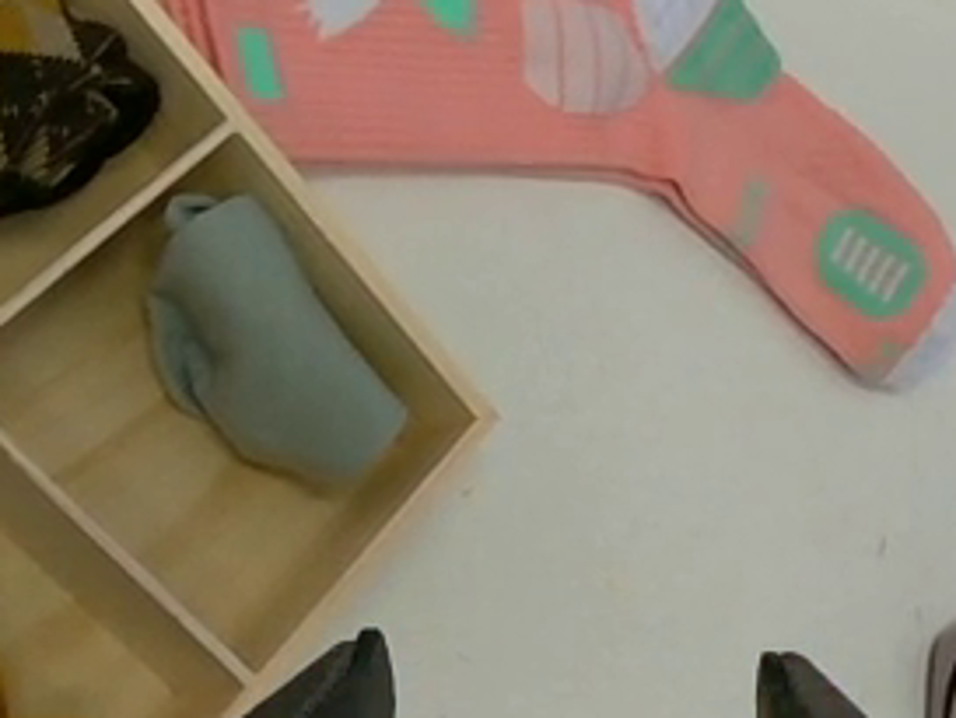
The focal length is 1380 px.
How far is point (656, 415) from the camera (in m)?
0.525
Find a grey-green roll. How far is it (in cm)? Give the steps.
Location: (253, 355)
Edges: (168, 229), (343, 482)
Apparent size = √((343 - 168)² + (482 - 229)²) = 308 px
Real size ≈ 8.4 cm
Distance = focal length × real size / apparent size = 1380 × 8.4 / 308 = 37.6 cm
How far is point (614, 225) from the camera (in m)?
0.524
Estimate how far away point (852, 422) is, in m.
0.598
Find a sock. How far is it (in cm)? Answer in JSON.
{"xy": [376, 40], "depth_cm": 44.7}
